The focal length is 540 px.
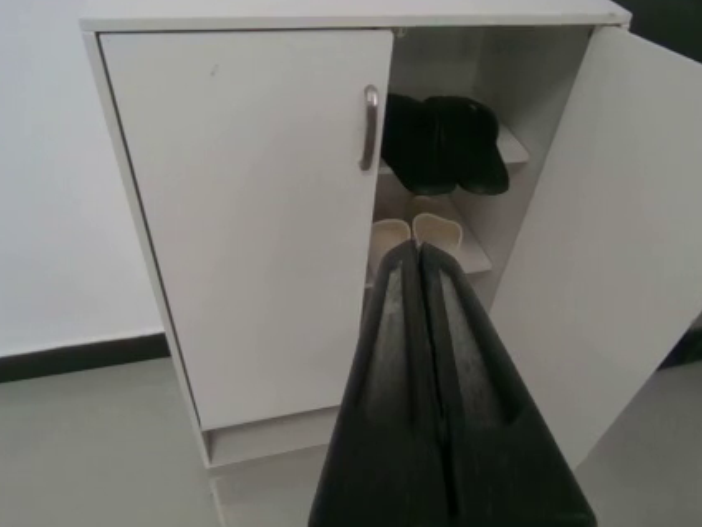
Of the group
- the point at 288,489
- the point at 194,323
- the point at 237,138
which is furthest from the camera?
the point at 288,489

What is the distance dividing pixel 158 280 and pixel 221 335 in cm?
9.4

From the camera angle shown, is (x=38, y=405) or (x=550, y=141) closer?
(x=550, y=141)

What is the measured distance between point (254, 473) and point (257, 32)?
0.58 meters

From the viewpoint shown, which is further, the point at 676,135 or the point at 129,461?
the point at 129,461

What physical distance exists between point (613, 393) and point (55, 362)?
747mm

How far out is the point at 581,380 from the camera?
0.58m

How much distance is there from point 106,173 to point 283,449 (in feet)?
1.37

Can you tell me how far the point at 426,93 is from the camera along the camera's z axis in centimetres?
65.9

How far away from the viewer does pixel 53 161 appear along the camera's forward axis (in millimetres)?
603

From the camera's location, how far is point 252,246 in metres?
0.46

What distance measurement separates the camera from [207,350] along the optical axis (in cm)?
54.1

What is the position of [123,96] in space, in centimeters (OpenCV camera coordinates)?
(-14.4, -10.5, 35.1)

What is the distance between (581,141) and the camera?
49.2 centimetres

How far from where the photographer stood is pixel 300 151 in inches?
16.20

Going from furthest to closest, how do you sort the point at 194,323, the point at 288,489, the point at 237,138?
the point at 288,489, the point at 194,323, the point at 237,138

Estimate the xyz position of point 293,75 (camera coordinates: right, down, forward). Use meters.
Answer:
(-0.038, -0.127, 0.371)

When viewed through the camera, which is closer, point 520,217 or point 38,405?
point 520,217

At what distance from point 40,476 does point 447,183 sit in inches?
25.37

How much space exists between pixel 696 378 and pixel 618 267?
22.26 inches

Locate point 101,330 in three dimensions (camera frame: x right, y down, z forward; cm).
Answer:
(-35.7, 9.6, 78.5)

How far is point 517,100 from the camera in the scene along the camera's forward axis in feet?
1.89

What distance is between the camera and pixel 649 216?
1.468 ft
